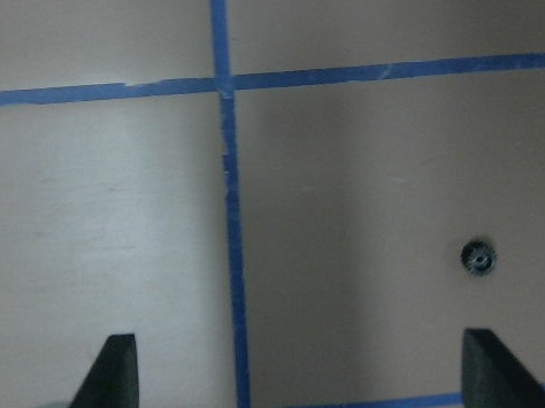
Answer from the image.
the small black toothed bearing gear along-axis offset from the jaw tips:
206 millimetres
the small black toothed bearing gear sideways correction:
140 millimetres to the right
